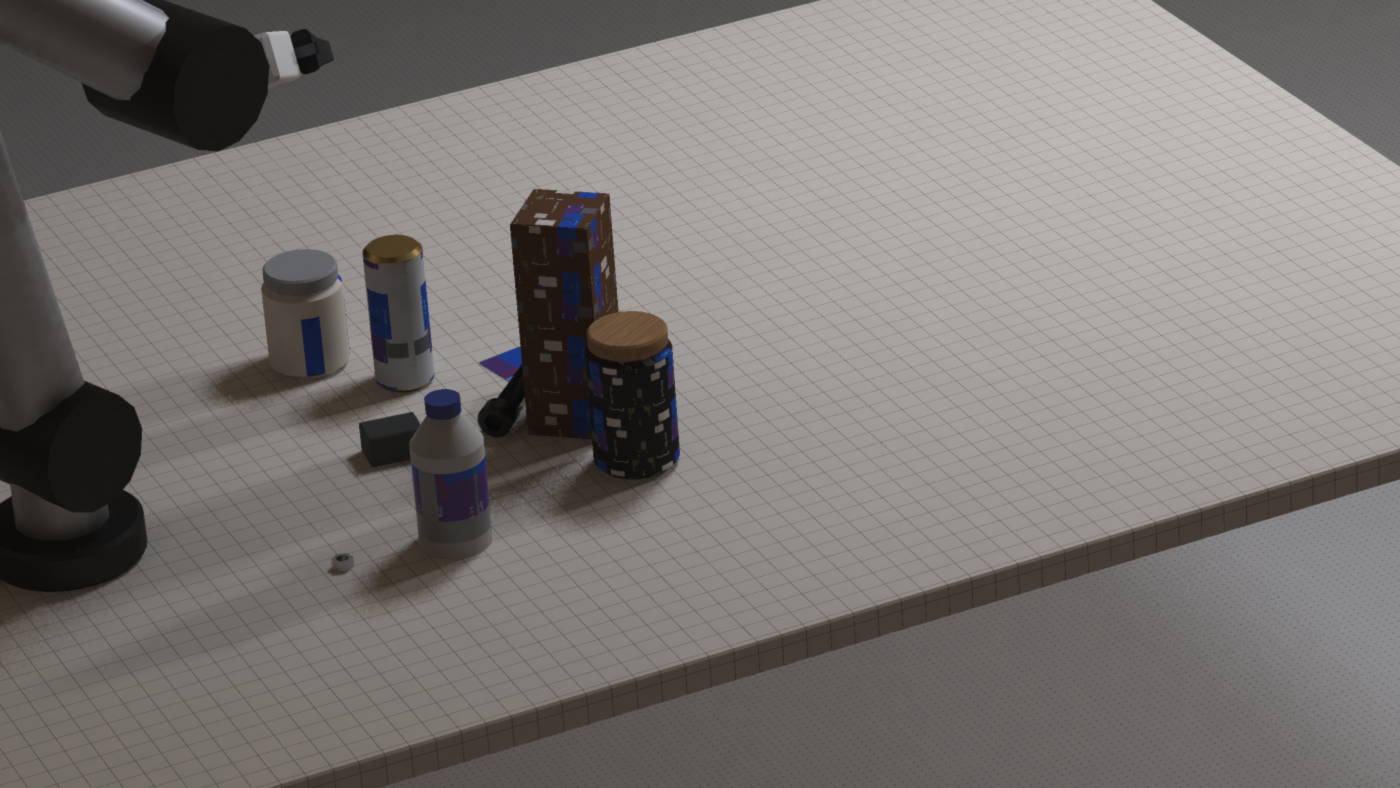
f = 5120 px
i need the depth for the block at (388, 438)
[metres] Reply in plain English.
I'd say 4.41 m.
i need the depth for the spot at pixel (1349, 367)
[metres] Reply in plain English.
I'd say 4.48 m.
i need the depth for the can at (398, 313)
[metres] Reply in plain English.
I'd say 4.50 m.
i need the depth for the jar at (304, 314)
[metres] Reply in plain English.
I'd say 4.54 m.
